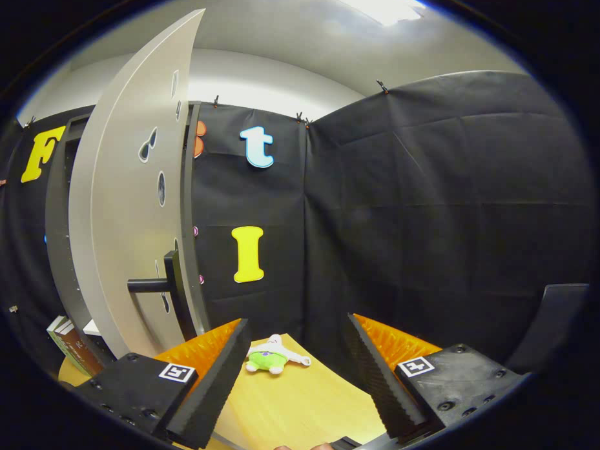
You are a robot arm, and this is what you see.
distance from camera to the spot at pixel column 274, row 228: 973 mm
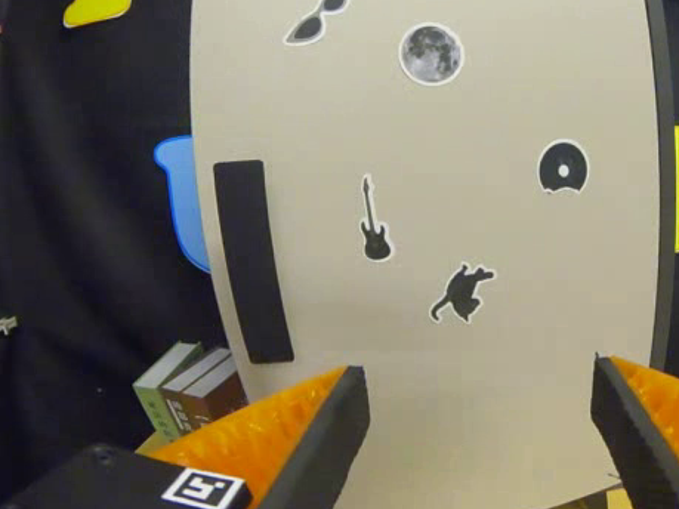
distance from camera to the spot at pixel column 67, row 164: 800 mm
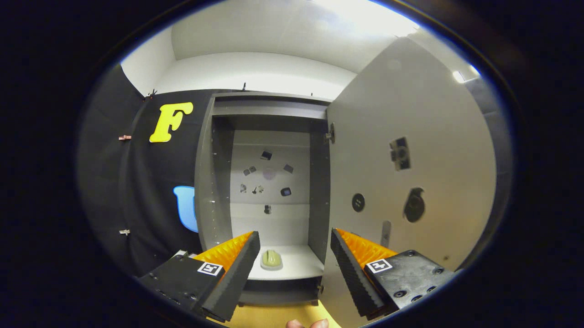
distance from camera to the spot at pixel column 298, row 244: 592 mm
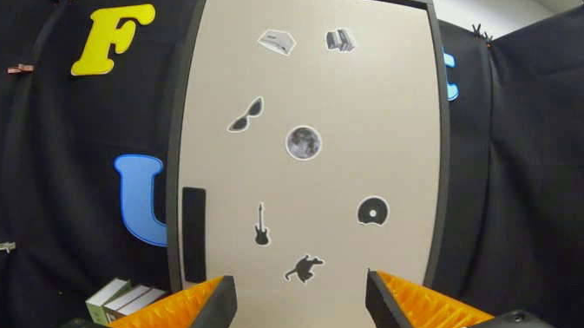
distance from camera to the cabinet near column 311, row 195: 344 mm
